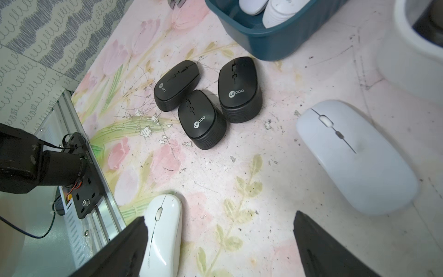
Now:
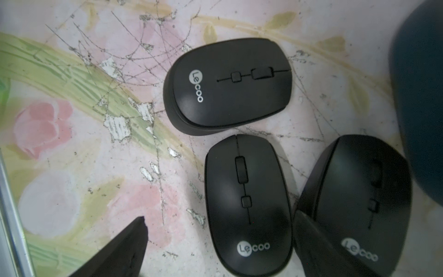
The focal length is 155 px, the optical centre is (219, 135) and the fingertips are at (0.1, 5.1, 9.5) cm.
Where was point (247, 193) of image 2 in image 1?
[192, 107]
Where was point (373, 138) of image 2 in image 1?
[235, 59]
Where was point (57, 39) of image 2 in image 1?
[117, 118]
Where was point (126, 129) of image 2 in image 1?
[149, 130]
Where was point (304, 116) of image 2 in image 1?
[212, 74]
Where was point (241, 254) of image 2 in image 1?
[195, 128]
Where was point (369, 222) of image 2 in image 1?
[234, 81]
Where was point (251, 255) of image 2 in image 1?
[199, 125]
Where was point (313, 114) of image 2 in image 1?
[214, 71]
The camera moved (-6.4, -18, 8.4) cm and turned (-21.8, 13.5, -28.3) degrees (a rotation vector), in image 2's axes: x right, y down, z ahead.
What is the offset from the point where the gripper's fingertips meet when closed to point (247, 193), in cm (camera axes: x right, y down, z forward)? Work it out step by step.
In image 1: (192, 107)
Lens distortion: small
With the camera's turn undone = (192, 107) rotated by (21.8, -13.5, 28.3) degrees = (183, 13)
Parallax in y = 13 − 193 = -180 px
Pixels from centre = 13 − 135 = -122 px
Depth = (focal length × move down − pixels from centre × move ahead) ÷ parallax = (155 × (-18) − (-122) × 8.4) ÷ (-180) = (-2790 − (-1024.8)) ÷ (-180) = -1765.2 ÷ (-180) = 9.8 cm
Right of the camera ≈ 1.8 cm
Down from the camera ≈ 3.4 cm
Offset = (right, down, depth) − fingertips = (1.8, 3.4, 9.8) − (0.1, 5.1, 9.5) = (1.7, -1.7, 0.3) cm
Between the fingers? maybe
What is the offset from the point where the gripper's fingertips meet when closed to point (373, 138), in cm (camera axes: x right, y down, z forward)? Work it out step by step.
In image 1: (235, 59)
Lens distortion: small, but non-square pixels can throw off triangulation
Depth ≈ 10.7 cm
Right of the camera = (x − centre x) × depth ÷ focal length = (373 − 219) × 10.7 ÷ 155 = 10.6 cm
Down from the camera = (y − centre y) × depth ÷ focal length = (138 − 135) × 10.7 ÷ 155 = 0.2 cm
Offset = (right, down, depth) − fingertips = (10.6, 0.2, 10.7) − (0.1, 5.1, 9.5) = (10.5, -4.9, 1.2) cm
Between the fingers? no
